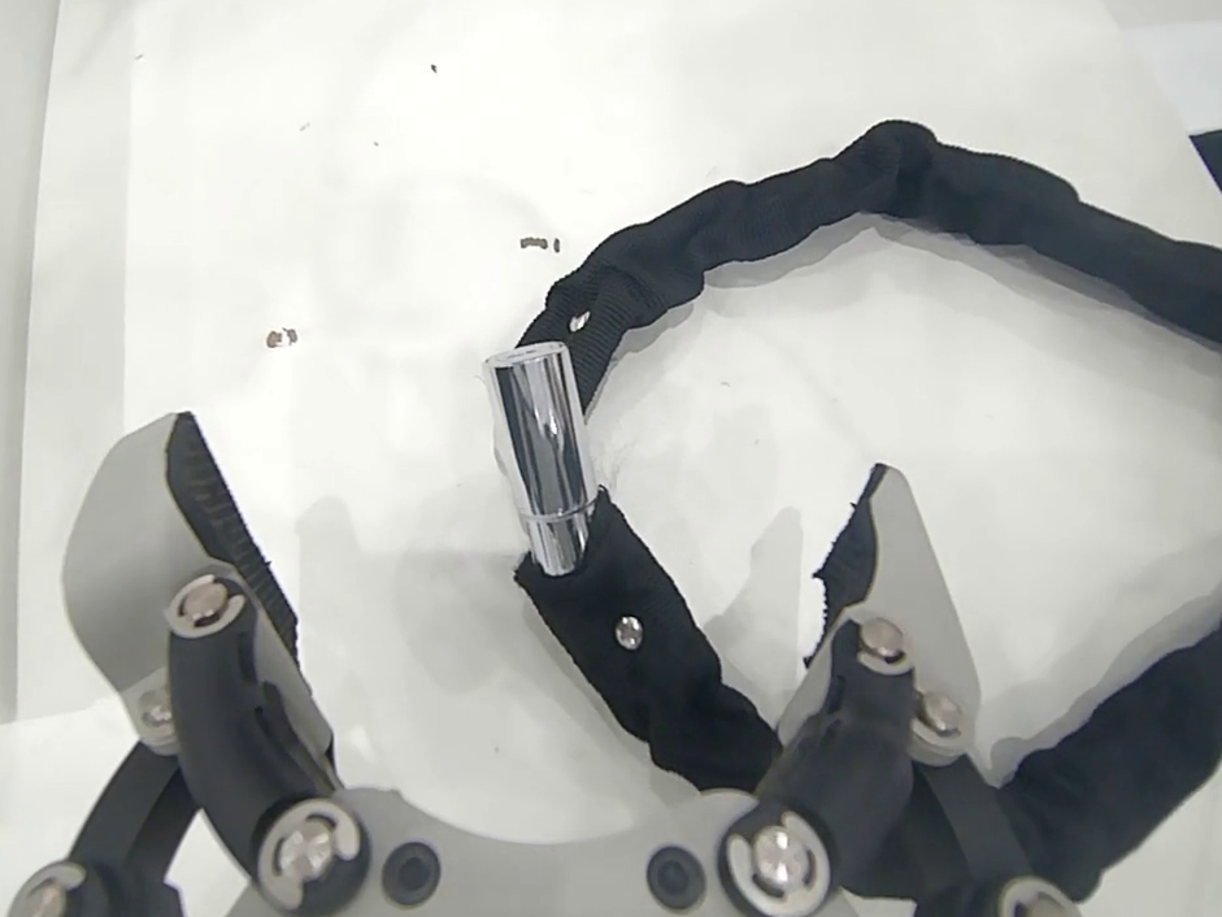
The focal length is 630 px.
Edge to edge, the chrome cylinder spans 1.9 cm.
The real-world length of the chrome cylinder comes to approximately 5.0 cm.
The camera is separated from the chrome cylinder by 12.7 cm.
